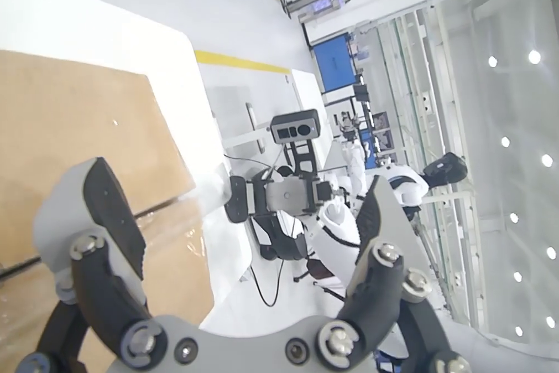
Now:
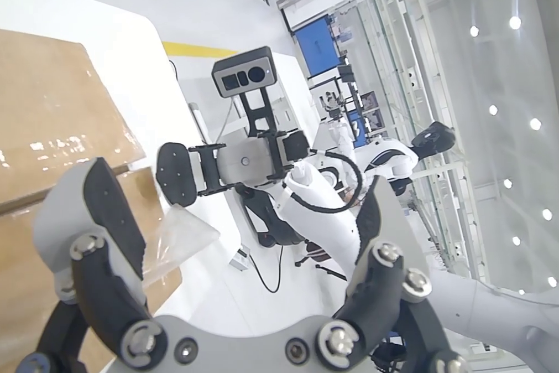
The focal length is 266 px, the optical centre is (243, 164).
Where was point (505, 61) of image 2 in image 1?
[521, 95]
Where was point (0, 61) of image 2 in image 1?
[82, 95]
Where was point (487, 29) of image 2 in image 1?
[506, 61]
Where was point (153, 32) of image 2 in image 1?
[189, 47]
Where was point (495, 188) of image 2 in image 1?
[500, 222]
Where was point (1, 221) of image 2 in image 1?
hidden
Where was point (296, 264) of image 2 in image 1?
[295, 280]
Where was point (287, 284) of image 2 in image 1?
[285, 298]
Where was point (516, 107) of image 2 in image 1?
[528, 142]
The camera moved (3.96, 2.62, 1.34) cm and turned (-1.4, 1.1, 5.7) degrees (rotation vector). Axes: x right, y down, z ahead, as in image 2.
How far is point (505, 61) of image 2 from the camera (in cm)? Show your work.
Same point in image 1: (521, 95)
Lens distortion: too large to triangulate
Depth ≈ 493.2 cm
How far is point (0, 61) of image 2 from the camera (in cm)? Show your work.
Same point in image 1: (82, 95)
Lens distortion: too large to triangulate
Depth ≈ 16.5 cm
